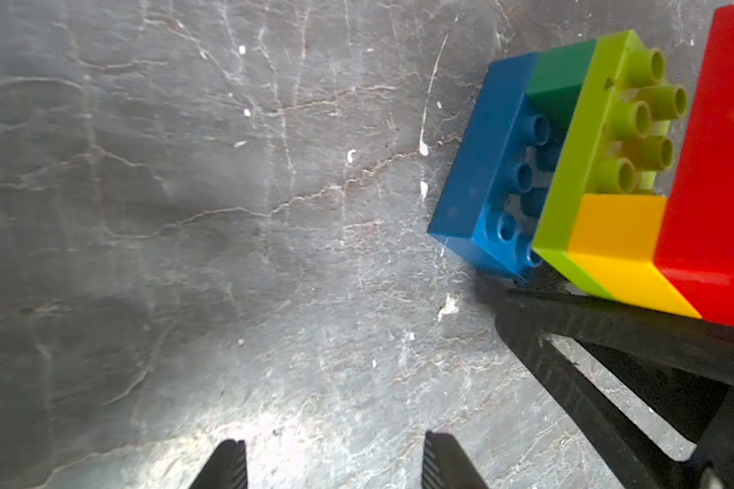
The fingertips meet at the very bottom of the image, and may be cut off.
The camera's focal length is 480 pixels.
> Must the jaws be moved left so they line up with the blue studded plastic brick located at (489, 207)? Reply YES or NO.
NO
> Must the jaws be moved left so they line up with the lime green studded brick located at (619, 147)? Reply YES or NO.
NO
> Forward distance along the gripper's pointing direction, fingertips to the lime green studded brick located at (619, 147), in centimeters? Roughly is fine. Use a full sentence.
The forward offset of the lime green studded brick located at (619, 147) from the gripper's fingertips along the gripper's pointing direction is 6 centimeters.
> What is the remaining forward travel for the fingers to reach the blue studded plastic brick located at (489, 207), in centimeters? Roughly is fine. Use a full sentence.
Only counting the approach direction, the blue studded plastic brick located at (489, 207) is forward of the fingertip plane by 7 centimeters.
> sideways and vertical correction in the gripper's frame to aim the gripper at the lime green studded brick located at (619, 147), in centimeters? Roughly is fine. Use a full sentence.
The in-plane displacement from the gripper axis to the lime green studded brick located at (619, 147) amounts to 8 centimeters to the right and 4 centimeters up.
